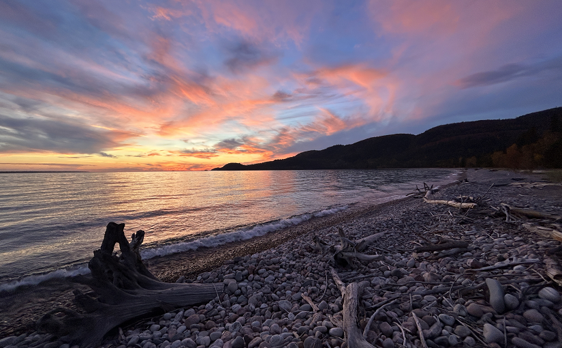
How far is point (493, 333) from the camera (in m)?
2.678
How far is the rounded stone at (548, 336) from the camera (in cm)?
253.3
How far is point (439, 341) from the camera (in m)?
2.846
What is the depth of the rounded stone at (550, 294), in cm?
312.1
